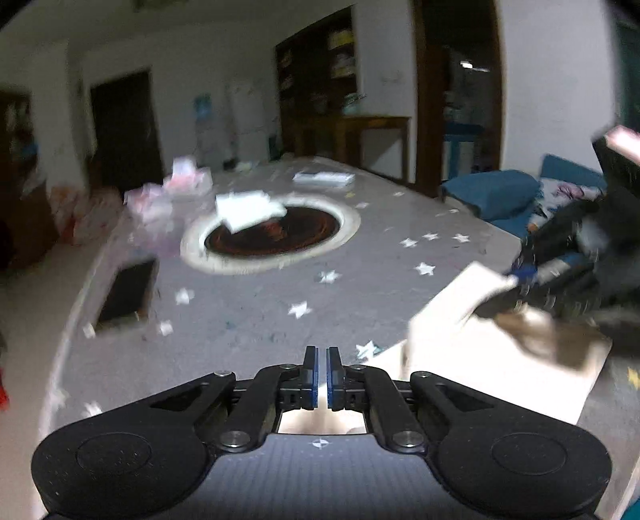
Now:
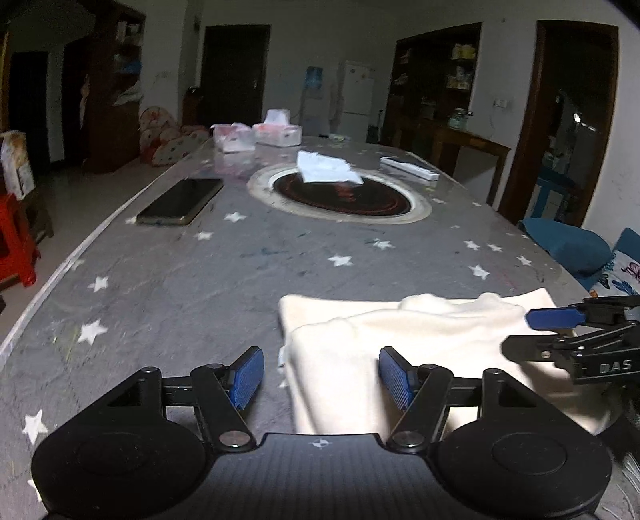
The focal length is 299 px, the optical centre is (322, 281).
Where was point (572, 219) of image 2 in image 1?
[489, 161]
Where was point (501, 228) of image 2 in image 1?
[429, 211]
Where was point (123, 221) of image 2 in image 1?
[84, 337]
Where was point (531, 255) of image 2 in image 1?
[466, 229]
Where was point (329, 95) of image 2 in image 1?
[221, 120]
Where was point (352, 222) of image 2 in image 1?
[294, 262]
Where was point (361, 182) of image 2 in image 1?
[285, 212]
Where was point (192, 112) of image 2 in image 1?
[97, 177]
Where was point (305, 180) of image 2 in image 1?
[232, 230]
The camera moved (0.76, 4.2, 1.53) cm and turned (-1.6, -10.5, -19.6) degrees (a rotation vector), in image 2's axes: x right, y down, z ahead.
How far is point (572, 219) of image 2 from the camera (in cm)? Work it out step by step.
Same point in image 1: (489, 161)
Lens distortion: too large to triangulate
Depth by eye ≈ 252.9 cm
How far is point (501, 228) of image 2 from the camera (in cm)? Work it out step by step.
Same point in image 1: (429, 211)
Lens distortion: too large to triangulate
Depth by eye ≈ 46.6 cm
